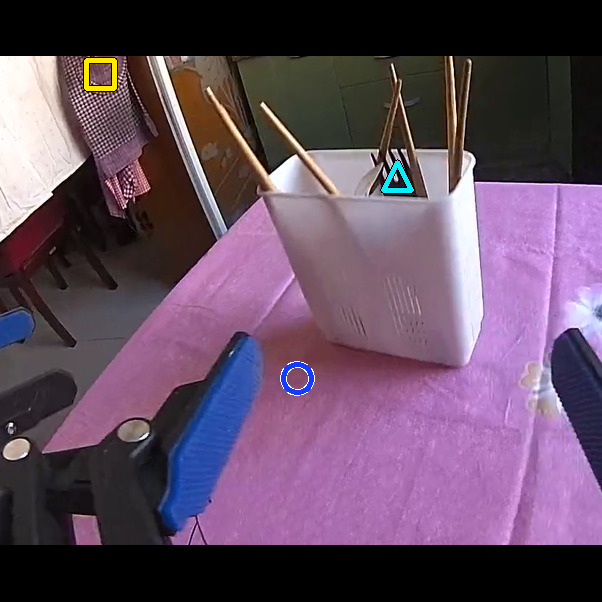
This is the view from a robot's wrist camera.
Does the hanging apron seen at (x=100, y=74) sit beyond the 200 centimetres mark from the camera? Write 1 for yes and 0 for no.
0

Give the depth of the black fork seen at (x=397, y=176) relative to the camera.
30.0 centimetres.

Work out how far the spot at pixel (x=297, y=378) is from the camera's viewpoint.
38.4 centimetres.

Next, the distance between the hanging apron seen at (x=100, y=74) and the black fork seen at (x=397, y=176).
126.4 centimetres.

